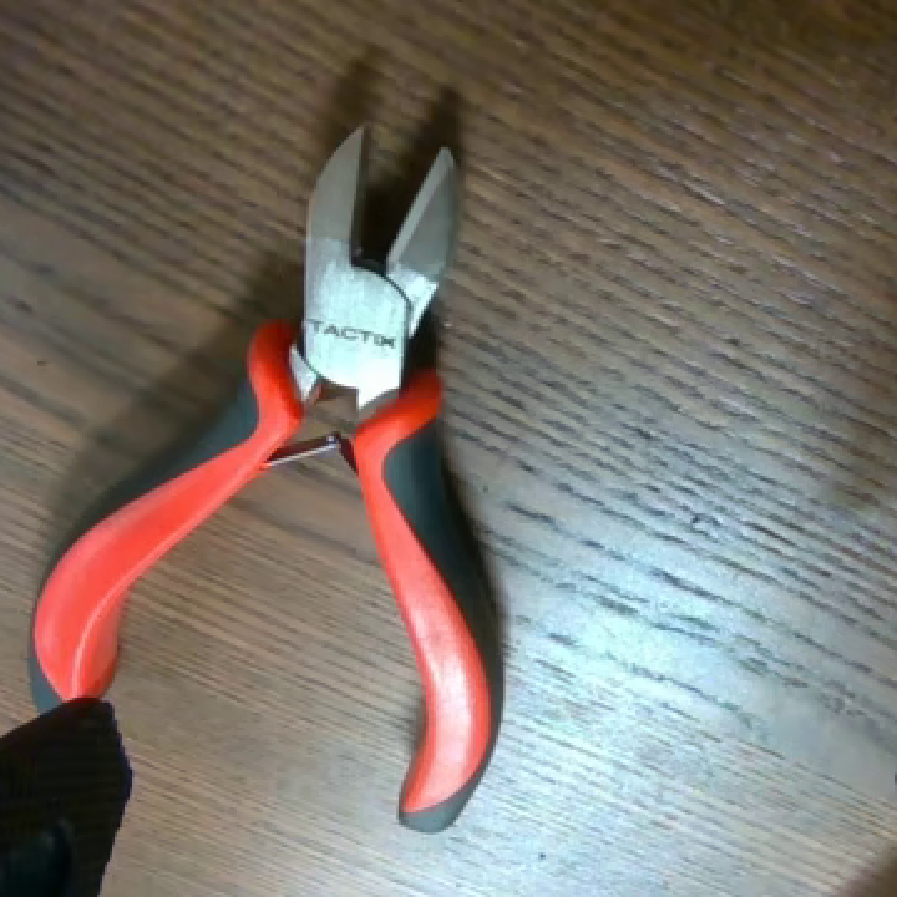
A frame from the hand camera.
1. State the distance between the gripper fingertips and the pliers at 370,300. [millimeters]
54
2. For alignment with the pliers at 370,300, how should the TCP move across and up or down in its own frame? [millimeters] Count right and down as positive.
-16, -48
